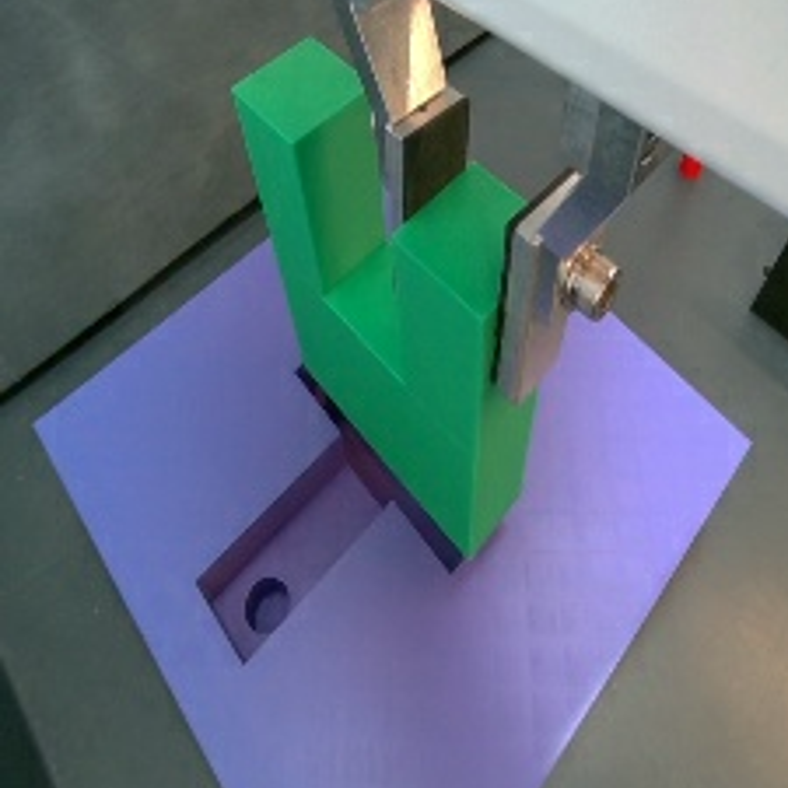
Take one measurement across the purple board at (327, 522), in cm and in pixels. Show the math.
Real span ~ 23.9 cm
Edge pixels: (99, 380), (598, 691)
Span in pixels = sqrt((598 - 99)**2 + (691 - 380)**2) = 588 px
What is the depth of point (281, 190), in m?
0.171
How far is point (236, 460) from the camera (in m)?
0.237
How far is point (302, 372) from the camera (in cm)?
26.1
